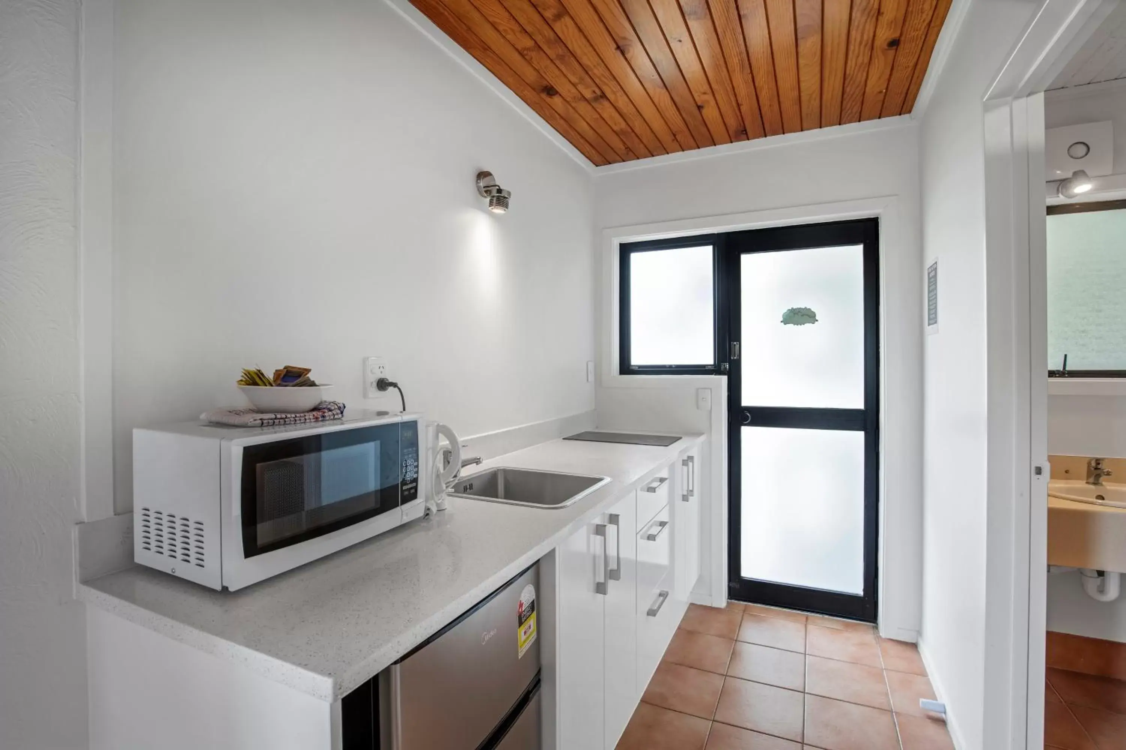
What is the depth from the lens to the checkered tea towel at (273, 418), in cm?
95.5
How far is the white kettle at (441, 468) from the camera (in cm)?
134.4
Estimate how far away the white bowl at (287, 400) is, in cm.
101.4
